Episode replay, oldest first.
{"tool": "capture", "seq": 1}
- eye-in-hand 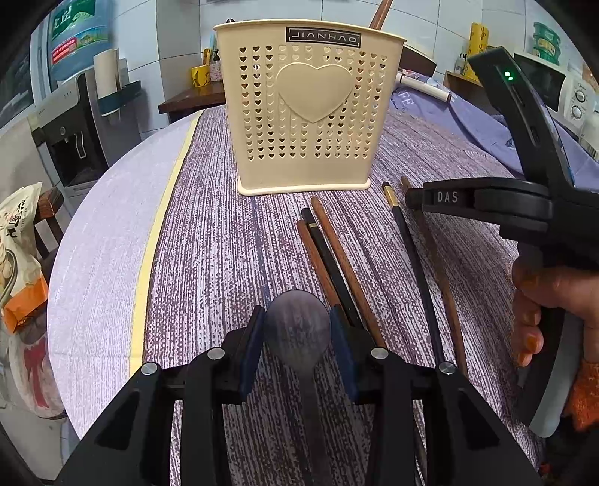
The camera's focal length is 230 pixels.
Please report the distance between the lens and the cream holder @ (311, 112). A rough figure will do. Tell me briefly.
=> The depth is 15 centimeters.
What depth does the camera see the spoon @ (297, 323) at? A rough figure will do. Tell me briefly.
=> That's 11 centimeters.
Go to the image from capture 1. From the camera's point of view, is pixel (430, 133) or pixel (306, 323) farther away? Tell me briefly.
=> It's pixel (430, 133).
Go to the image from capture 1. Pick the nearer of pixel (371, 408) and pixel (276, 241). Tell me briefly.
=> Pixel (371, 408) sits closer.
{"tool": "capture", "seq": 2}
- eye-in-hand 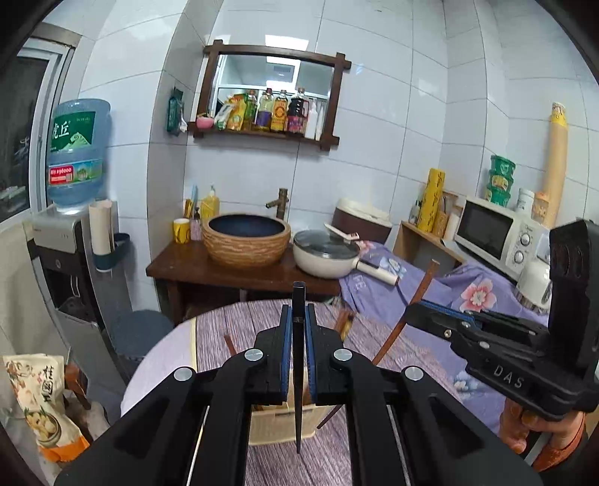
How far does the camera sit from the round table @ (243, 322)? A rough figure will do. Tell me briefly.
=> Roughly 61 centimeters from the viewpoint.
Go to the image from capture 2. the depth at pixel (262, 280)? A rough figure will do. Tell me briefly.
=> Looks like 85 centimeters.
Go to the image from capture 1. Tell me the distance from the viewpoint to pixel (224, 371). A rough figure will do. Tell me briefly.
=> Roughly 7 centimeters from the viewpoint.
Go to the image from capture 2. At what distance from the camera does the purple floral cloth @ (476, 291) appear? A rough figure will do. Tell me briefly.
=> Close to 68 centimeters.
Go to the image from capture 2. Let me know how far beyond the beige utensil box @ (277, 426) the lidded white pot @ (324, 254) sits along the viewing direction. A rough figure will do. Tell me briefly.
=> That's about 59 centimeters.
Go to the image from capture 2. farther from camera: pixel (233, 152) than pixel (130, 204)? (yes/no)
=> yes
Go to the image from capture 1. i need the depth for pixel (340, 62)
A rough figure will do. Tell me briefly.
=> Around 12 centimeters.
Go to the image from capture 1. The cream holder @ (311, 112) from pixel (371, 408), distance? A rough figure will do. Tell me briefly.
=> 20 centimeters or so.
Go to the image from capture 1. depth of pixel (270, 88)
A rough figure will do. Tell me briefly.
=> Approximately 13 centimeters.
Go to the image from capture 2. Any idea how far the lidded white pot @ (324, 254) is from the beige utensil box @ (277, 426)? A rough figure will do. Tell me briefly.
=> Best guess: 65 centimeters.
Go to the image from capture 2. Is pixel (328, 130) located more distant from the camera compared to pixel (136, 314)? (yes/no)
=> yes
